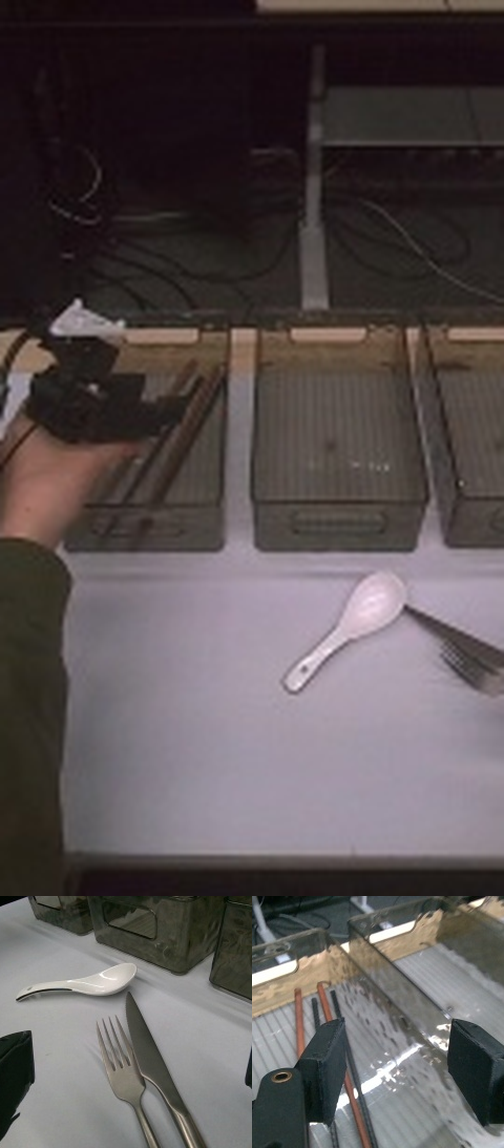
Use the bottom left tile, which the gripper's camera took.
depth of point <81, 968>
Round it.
28 centimetres

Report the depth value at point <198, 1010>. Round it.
20 centimetres

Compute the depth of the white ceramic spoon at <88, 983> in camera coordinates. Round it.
23 centimetres

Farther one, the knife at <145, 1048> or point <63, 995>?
point <63, 995>

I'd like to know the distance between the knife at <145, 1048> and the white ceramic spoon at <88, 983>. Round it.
10 centimetres

